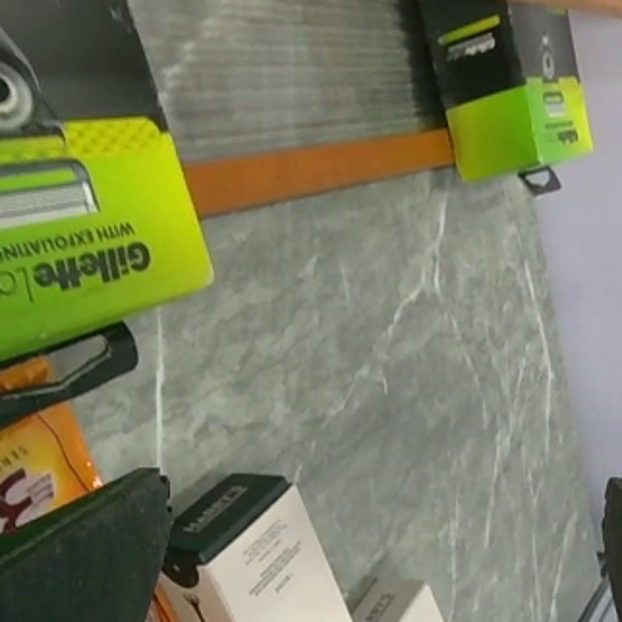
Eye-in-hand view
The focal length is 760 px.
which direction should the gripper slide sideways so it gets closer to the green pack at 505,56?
right
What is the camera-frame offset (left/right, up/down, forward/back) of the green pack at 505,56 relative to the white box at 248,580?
right 12 cm; up 26 cm; forward 13 cm
